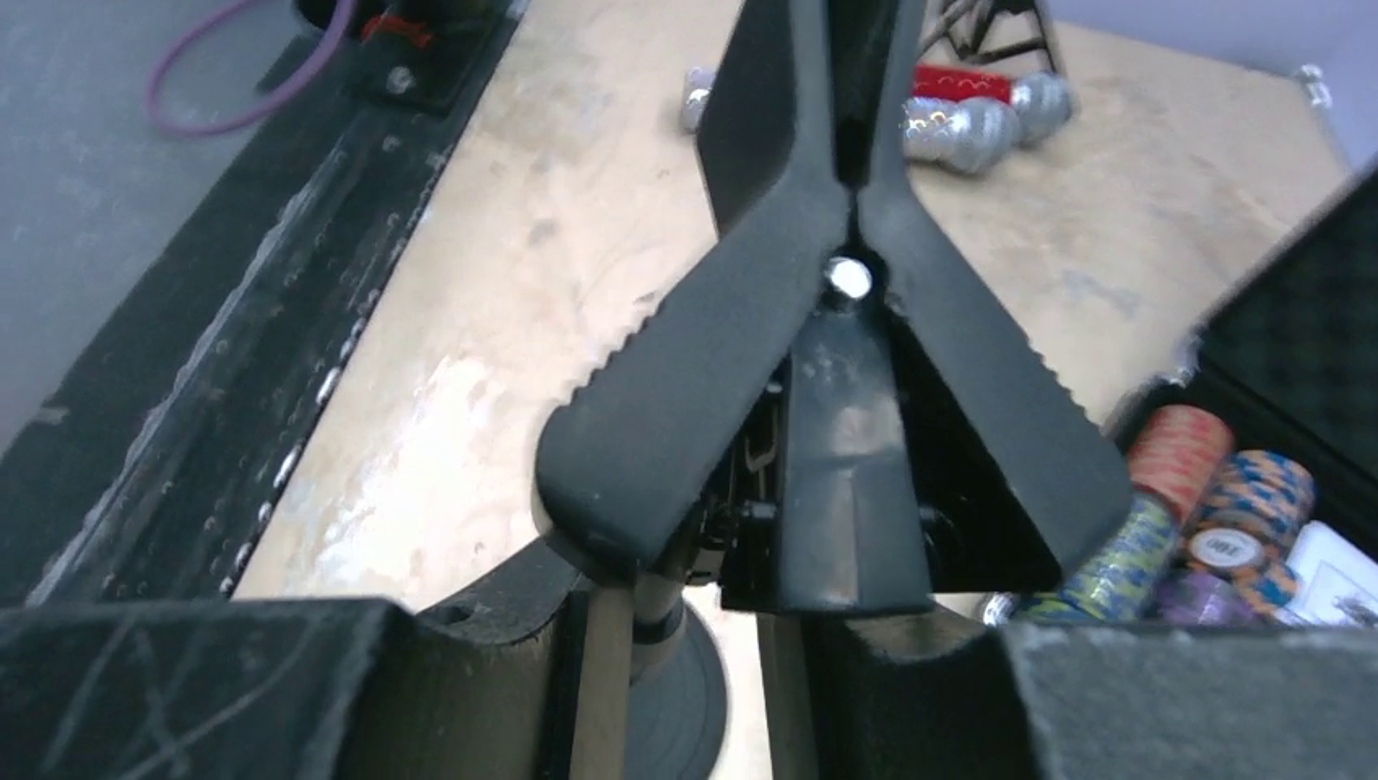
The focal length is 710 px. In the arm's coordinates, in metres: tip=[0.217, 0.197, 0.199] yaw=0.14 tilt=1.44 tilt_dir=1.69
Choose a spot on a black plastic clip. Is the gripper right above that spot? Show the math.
Black plastic clip: pixel (847, 408)
Where the gripper would land: (693, 524)
Error right in the image ≈ 0.004 m
Error up in the image ≈ -0.025 m, ignoring height (the point only appears above the landing spot because of the viewpoint)
Image right, in the arm's axes = (cos(yaw), sin(yaw)) = (cos(0.14), sin(0.14)) = (0.990, 0.140)
Image up, in the arm's axes = (-sin(yaw), cos(yaw)) = (-0.140, 0.990)
Move = error right × image right + error up × image up = 0.004 × (0.990, 0.140) + (-0.025) × (-0.140, 0.990) = (0.007, -0.024) m
Target = tip + move = (0.217, 0.197) + (0.007, -0.024) = (0.224, 0.173) m
Length of the move = √(0.007² + (-0.024)²) = 0.025 m
Lined up (within 0.02 m)? 0.025 ≥ 0.02, so no
